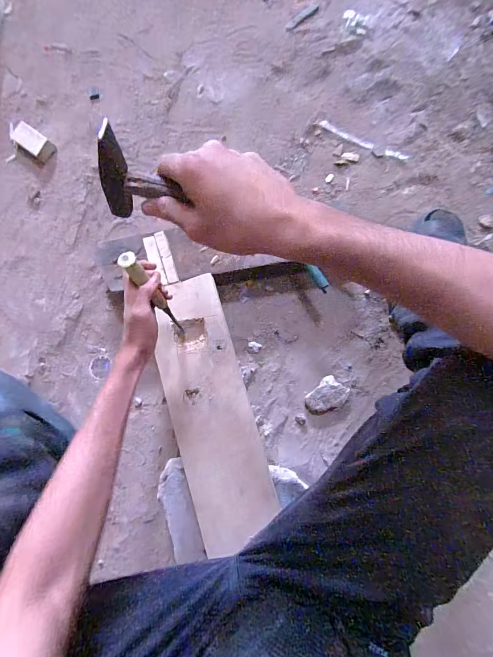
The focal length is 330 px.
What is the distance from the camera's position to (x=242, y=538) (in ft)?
1.80

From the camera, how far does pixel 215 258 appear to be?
666mm

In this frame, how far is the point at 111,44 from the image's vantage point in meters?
0.84

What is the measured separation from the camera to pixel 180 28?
83.3 cm

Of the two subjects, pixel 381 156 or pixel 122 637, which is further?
pixel 381 156

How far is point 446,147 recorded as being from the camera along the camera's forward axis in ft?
2.52

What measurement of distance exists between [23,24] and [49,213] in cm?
54.7

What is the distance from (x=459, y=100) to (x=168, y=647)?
3.762 feet

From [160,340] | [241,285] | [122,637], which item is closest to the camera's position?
[122,637]

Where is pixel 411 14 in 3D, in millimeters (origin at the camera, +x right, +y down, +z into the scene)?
(409, -779, 814)

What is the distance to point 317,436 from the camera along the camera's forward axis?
676 mm

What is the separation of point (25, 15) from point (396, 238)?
3.972 feet

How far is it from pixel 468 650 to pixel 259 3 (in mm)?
1583

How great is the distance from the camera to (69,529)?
0.32 metres

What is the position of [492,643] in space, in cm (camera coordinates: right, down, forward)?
(50.6, 64.8, 67.7)

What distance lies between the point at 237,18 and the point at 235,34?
2.03 inches

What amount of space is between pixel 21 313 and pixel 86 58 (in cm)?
66.9

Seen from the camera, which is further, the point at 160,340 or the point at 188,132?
the point at 188,132

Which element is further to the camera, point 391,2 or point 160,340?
point 391,2

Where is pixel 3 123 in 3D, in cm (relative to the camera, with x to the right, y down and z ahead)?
(-60.2, -50.8, 81.5)

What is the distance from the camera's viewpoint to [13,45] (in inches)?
33.77

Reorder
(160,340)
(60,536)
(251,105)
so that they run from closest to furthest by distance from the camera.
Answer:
(60,536) → (160,340) → (251,105)

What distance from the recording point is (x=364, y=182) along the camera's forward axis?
75.8 cm
